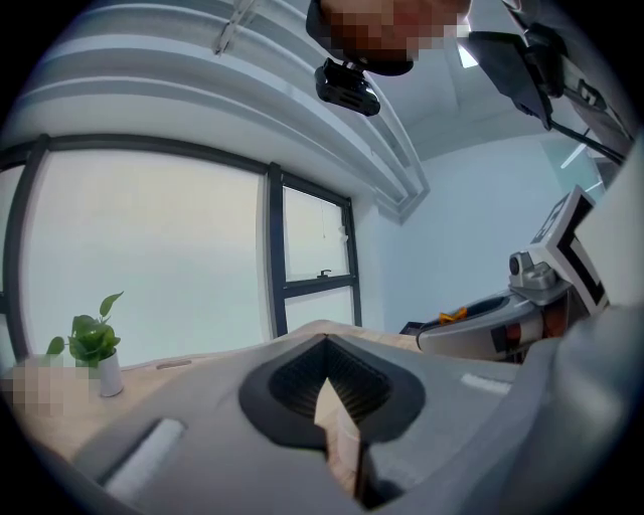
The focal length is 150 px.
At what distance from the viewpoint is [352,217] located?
1.514 metres

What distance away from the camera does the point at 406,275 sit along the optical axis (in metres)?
1.908

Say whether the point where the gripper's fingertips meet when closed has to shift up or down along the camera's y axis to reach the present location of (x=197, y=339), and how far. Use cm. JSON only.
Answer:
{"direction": "down", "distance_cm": 36.2}

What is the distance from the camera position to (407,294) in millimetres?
1886

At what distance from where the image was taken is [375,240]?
4.426 feet

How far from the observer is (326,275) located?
1.244 m

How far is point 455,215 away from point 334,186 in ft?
4.985

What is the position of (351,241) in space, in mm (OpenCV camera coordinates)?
(283, -158, 1462)

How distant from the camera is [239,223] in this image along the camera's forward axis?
82.4 centimetres

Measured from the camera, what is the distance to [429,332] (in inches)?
4.86

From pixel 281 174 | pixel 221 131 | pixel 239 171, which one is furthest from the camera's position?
pixel 281 174

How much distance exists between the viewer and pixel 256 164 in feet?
2.948

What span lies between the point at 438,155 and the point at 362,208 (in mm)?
1489

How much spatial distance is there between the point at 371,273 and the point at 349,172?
2.997ft

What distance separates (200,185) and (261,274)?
630 millimetres

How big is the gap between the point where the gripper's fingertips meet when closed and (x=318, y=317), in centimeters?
110.2

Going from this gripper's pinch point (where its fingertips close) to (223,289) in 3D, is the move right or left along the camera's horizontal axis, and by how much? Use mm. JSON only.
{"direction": "left", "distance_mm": 540}

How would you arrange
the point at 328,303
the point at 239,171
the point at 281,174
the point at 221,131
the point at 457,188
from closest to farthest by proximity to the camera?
the point at 221,131 < the point at 239,171 < the point at 281,174 < the point at 328,303 < the point at 457,188

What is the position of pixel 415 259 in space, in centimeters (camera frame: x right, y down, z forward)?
(122.7, 1.3, 183.8)

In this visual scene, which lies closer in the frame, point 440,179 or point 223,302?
point 223,302

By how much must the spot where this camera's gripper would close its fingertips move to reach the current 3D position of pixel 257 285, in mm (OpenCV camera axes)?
(-402, 110, 751)

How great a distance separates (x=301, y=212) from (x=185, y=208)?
76.2cm

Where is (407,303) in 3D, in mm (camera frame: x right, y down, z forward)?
(1148, 618, 1870)

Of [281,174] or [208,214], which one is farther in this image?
[281,174]

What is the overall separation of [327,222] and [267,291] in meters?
0.780

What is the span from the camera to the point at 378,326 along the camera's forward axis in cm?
129.6

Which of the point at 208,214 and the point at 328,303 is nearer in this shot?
the point at 208,214
